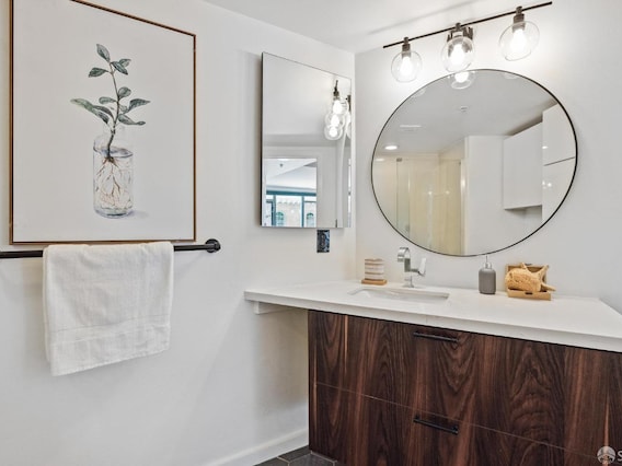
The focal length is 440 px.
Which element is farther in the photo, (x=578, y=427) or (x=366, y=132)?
(x=366, y=132)

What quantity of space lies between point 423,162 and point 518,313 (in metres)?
1.06

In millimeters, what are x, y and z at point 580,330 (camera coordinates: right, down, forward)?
(762, 277, 1210)

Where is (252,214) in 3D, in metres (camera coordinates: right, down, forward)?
(-0.28, -0.09, 2.13)

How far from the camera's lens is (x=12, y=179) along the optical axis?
145 centimetres

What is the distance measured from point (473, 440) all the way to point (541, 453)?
200 millimetres

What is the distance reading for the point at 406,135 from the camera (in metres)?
2.36

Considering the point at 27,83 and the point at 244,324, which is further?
the point at 244,324

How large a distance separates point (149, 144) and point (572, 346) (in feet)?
5.40

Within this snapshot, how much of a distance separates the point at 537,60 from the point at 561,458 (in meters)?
1.62

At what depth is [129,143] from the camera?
1716mm

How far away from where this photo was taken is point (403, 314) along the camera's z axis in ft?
5.09

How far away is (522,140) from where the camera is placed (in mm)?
1982

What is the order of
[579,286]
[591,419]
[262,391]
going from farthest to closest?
1. [262,391]
2. [579,286]
3. [591,419]

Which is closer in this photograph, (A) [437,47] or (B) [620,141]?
(B) [620,141]

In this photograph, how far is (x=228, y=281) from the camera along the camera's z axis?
80.0 inches

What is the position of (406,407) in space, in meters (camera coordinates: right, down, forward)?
(0.35, 0.63, 1.56)

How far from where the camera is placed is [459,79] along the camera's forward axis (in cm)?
215

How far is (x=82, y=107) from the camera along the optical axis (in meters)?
1.60

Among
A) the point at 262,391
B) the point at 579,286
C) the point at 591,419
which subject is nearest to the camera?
the point at 591,419

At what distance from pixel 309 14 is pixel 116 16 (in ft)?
2.84

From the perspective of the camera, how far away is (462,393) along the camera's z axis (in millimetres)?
1419

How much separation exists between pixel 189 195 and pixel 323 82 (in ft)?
3.30
